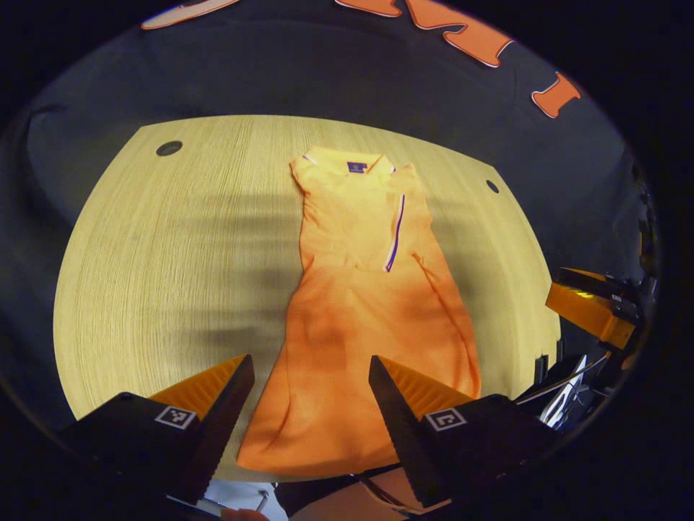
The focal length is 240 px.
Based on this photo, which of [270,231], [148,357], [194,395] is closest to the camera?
[194,395]

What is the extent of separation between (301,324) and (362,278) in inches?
4.22

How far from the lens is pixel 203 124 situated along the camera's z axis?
0.370 m

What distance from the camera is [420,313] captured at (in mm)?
316

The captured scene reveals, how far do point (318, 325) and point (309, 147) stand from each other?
391 mm

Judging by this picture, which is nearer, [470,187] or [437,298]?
[437,298]

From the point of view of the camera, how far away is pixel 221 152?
0.354 meters

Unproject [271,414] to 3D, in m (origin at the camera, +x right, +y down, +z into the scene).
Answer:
(-0.078, 0.201, 0.199)

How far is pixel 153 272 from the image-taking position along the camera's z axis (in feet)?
0.745

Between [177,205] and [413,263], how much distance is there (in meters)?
0.384

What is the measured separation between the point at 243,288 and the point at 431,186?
44.1 centimetres

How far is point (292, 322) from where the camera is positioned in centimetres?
25.9

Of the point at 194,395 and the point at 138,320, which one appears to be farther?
the point at 138,320

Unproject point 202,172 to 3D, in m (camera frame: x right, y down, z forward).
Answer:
(-0.247, -0.180, 0.320)

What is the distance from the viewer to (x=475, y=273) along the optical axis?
0.392 meters

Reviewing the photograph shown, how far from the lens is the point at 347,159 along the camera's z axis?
430 millimetres

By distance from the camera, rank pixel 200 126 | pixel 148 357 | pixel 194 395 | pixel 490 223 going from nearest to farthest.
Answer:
pixel 194 395 < pixel 148 357 < pixel 200 126 < pixel 490 223

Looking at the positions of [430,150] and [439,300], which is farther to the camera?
[430,150]

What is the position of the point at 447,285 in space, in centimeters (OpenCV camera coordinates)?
(16.5, 4.4, 34.9)

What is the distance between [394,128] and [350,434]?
0.684m

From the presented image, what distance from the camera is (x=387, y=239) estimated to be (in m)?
0.352

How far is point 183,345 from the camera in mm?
206

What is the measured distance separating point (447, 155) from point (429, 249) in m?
0.422
